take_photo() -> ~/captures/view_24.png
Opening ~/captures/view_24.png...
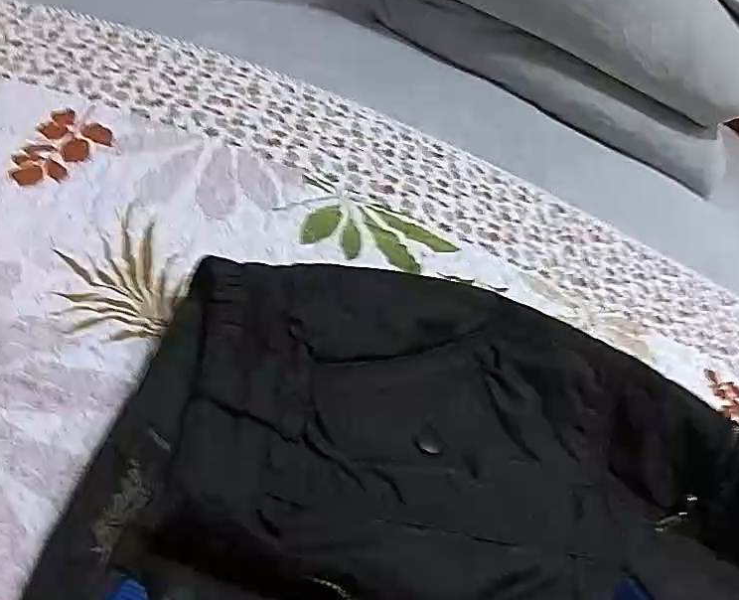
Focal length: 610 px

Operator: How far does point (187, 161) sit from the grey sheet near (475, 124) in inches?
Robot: 15.6 inches
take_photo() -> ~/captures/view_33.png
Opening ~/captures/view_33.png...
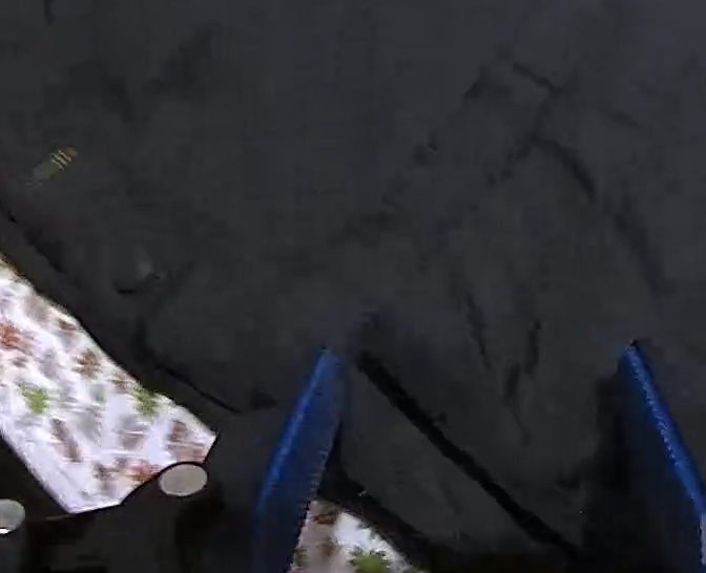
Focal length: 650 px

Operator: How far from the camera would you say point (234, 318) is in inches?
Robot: 8.0 inches
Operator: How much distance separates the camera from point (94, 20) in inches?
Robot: 11.8 inches
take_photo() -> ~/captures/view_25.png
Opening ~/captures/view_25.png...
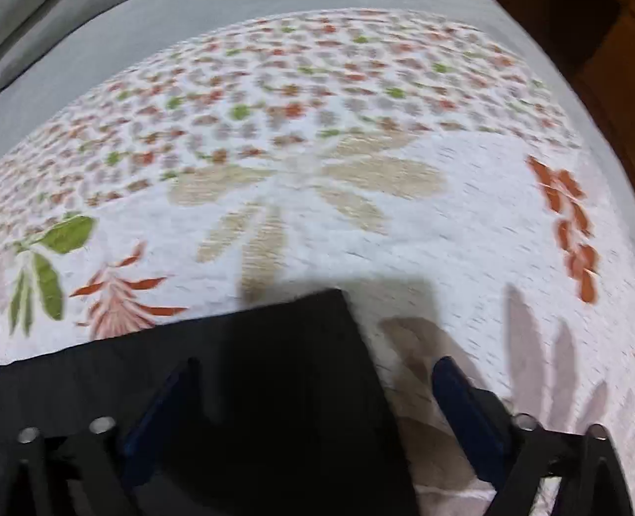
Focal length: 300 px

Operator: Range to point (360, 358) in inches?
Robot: 4.9 inches
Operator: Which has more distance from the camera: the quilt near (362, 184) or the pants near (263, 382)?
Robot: the quilt
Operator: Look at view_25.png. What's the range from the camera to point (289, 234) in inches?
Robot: 5.8 inches
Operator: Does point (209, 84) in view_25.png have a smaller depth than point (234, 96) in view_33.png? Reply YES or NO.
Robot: YES
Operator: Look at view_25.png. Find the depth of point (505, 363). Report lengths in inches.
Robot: 4.8 inches
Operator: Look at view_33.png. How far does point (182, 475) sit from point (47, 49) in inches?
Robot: 11.6 inches
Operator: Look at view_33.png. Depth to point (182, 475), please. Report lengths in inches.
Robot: 3.4 inches
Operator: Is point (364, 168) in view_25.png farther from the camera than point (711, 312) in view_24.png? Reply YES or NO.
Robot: NO
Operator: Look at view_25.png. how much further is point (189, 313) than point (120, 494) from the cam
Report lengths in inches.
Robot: 4.0 inches
